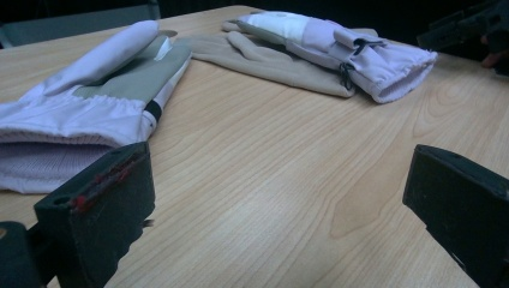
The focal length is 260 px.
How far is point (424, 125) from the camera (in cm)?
22.7
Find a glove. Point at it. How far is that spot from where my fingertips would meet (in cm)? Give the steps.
Where the fingertips would meet: pixel (276, 161), depth ≈ 11.4 cm
Glove: pixel (388, 67), depth ≈ 24.8 cm
Ahead = object depth − fingertip depth = 24.8 − 11.4 = 13.4 cm
Right of the fingertips ≈ 11.8 cm
Down from the fingertips ≈ -8.1 cm
Straight-line distance = √(ahead² + right² + down²) = √(13.4² + 11.8² + (-8.1)²) = 19.6 cm
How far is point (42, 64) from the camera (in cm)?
32.2
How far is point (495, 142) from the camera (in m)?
0.209
